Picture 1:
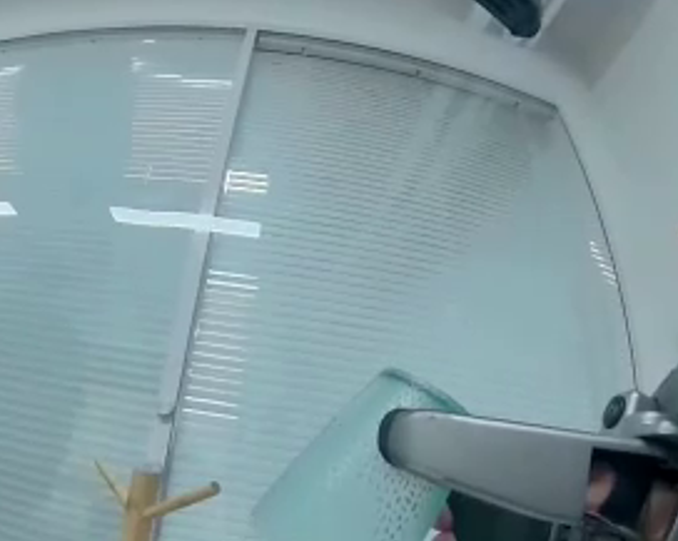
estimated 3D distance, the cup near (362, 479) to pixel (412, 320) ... 656 mm
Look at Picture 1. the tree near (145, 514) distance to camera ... 184 mm
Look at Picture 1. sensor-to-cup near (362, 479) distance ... 145 mm
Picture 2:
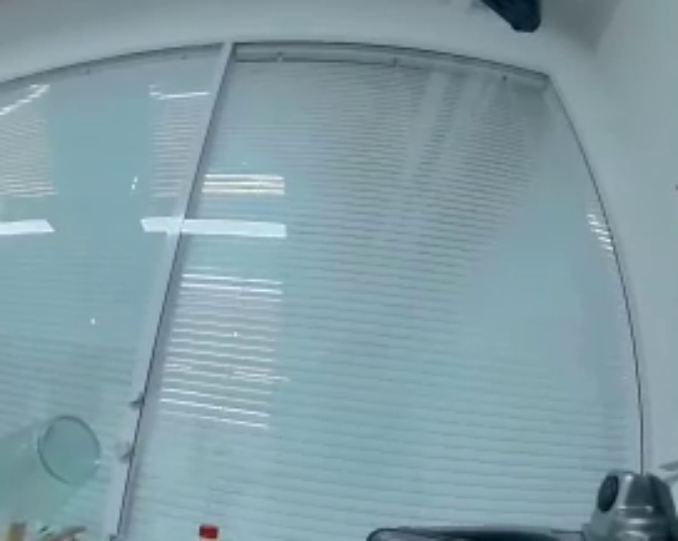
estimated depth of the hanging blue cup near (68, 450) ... 196 mm
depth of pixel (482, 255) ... 897 mm
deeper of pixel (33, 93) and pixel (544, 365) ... pixel (33, 93)
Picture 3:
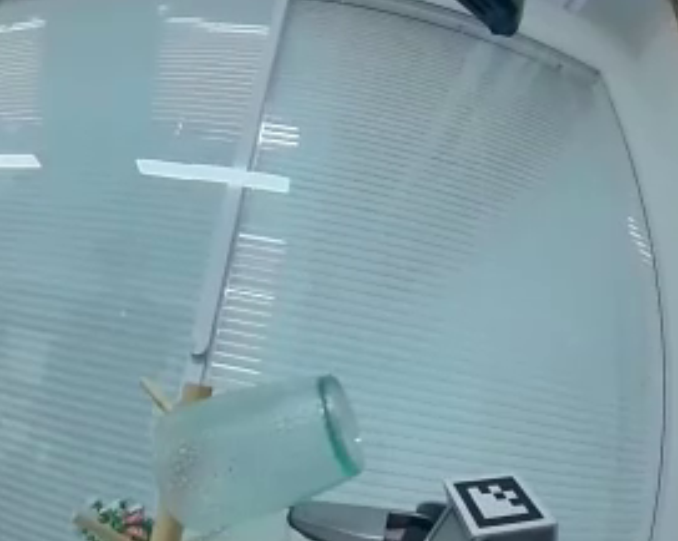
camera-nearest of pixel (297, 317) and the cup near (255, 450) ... the cup near (255, 450)
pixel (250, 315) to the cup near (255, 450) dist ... 525 mm
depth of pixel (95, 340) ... 577 mm
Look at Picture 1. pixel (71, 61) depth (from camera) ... 974 mm
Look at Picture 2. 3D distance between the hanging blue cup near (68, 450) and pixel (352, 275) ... 680 mm
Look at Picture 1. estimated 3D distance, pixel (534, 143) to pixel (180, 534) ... 1442 mm
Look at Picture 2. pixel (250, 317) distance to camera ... 759 mm
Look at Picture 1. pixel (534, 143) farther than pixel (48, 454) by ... 771 mm
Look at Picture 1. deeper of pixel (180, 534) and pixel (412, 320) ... pixel (412, 320)
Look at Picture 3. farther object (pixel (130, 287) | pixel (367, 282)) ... pixel (367, 282)
